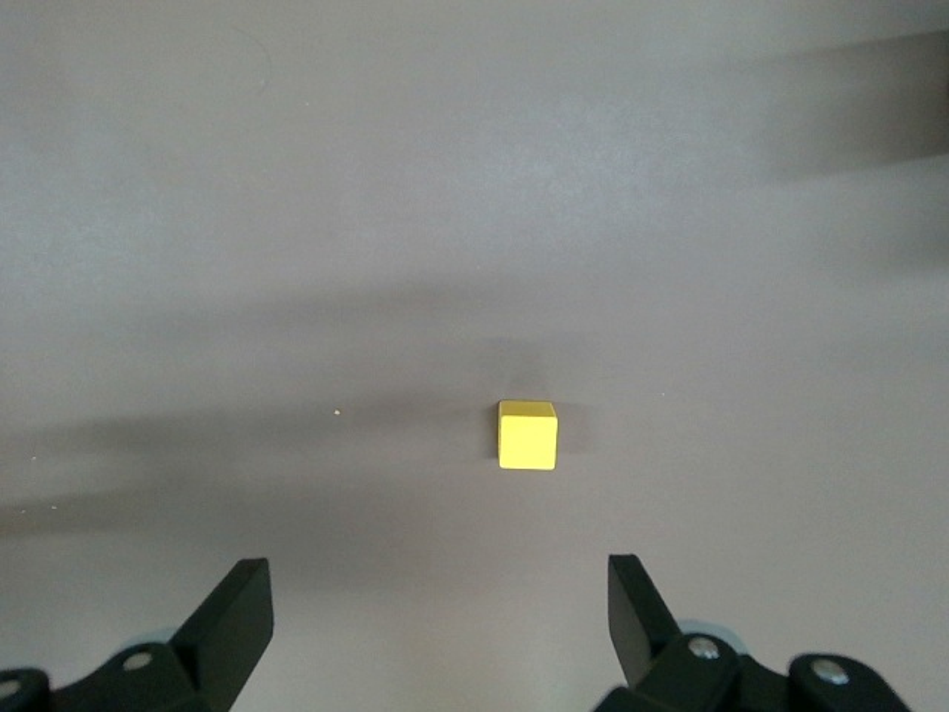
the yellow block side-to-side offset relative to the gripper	right 6cm
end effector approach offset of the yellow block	34cm
